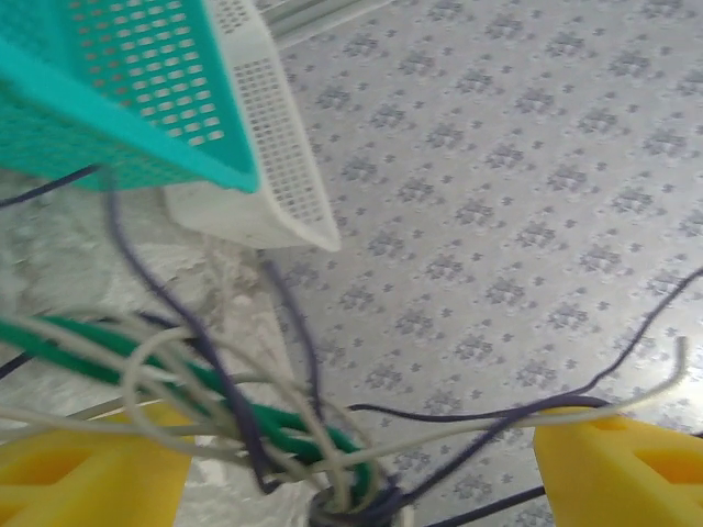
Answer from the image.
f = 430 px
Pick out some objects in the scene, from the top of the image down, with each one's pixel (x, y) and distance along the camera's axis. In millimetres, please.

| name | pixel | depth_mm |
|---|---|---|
| teal plastic basket | [141, 89] | 311 |
| white plastic basket | [290, 206] | 571 |

